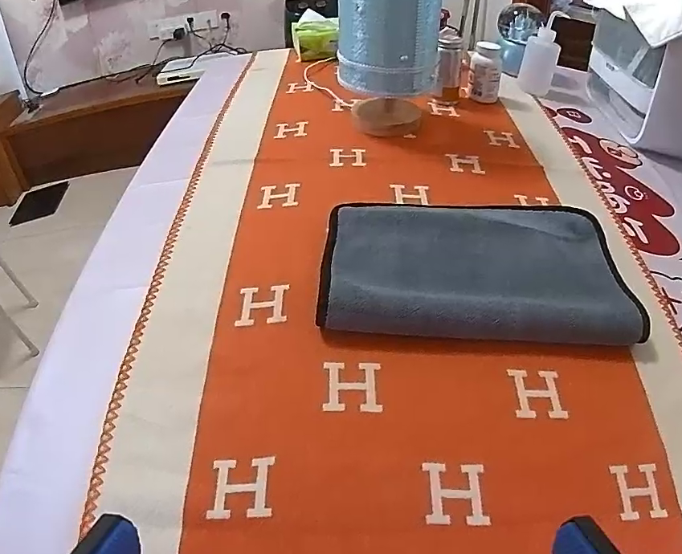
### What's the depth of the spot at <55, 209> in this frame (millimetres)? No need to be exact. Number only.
1978

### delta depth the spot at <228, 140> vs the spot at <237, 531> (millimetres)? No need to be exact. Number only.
391

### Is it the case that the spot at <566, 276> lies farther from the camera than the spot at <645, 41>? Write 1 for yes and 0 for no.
0

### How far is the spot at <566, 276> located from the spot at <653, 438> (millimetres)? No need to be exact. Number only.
174

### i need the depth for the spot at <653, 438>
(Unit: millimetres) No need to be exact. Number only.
329

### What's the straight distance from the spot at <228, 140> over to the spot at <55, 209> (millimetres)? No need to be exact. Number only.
1724

